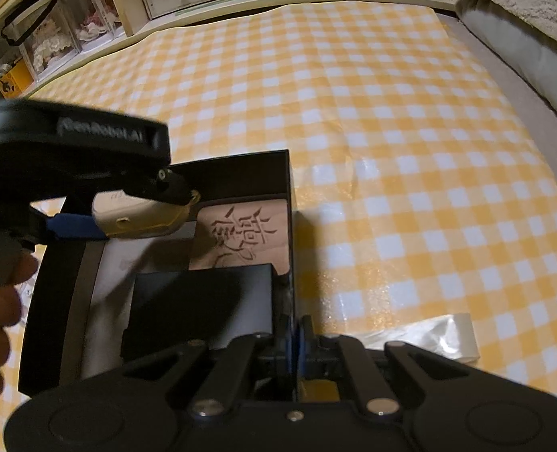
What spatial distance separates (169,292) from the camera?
0.179 m

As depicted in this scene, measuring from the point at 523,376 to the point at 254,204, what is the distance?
0.247 meters

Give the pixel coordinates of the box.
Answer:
(283,178)

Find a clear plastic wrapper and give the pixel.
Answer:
[424,339]

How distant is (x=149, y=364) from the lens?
7.1cm

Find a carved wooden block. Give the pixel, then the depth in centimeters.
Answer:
(243, 234), 21.7 centimeters

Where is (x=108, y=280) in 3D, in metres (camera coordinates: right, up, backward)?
(-0.153, -0.045, -0.237)

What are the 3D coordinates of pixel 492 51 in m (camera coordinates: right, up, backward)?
(0.351, 0.311, -0.353)

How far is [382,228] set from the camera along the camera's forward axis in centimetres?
22.6

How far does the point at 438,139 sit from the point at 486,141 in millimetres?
60

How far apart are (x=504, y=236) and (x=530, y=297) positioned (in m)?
0.057

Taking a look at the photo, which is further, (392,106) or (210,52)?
(210,52)

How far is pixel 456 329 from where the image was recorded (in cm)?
16.4

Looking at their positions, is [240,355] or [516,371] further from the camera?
[516,371]

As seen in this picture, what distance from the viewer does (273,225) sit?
217mm

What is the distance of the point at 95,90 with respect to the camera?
1.350ft

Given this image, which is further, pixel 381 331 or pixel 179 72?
pixel 179 72

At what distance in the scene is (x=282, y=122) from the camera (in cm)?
29.9

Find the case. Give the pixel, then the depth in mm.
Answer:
(139,216), 179 mm

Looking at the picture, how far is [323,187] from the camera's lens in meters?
0.252

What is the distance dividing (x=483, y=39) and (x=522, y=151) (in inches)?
10.89
